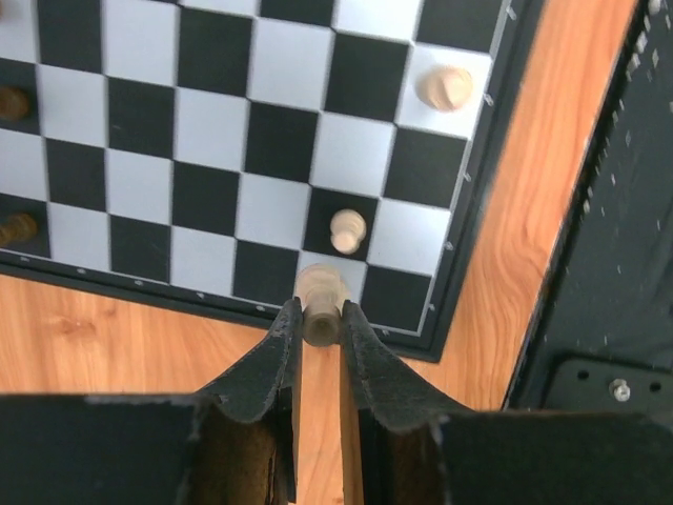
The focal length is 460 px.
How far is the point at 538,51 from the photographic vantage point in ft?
0.71

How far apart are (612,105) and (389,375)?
8.11 inches

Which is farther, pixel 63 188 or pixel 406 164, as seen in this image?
pixel 63 188

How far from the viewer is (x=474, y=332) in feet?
0.88

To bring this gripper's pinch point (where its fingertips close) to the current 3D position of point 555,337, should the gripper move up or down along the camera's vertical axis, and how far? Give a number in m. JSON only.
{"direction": "down", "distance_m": 0.030}

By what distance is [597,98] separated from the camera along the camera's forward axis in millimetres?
220

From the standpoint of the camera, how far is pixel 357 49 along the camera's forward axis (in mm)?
204

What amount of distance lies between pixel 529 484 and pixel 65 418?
0.110 ft

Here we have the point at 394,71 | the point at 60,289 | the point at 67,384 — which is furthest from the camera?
the point at 67,384

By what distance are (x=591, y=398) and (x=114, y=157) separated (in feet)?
0.99

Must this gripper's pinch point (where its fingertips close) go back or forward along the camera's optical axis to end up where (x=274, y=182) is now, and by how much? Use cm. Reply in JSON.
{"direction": "forward", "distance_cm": 8.0}

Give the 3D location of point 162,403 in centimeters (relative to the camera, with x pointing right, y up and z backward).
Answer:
(-1.3, -1.1, -3.4)

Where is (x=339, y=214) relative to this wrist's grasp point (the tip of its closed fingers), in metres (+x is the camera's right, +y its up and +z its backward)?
(0.005, 0.038, -0.079)

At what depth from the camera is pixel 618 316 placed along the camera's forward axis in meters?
0.26

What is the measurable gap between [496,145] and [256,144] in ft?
0.38

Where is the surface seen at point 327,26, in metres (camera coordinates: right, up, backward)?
(-0.004, 0.100, -0.202)

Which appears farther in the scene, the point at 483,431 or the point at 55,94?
the point at 55,94

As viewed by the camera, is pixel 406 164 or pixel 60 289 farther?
pixel 60 289

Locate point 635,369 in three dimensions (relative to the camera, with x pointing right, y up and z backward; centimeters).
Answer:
(17.2, -6.8, -26.2)

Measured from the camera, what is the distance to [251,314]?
25.7 centimetres

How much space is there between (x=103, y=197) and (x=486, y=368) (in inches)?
9.50

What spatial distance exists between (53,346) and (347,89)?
0.862ft

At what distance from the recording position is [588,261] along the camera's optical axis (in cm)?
24.7

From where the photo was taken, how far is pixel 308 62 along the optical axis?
0.21 metres

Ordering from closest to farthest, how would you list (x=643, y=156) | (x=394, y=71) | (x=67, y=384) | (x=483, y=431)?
(x=483, y=431) < (x=394, y=71) < (x=643, y=156) < (x=67, y=384)

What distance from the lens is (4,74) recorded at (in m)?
0.23

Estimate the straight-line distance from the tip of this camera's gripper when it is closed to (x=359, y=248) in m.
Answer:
0.09
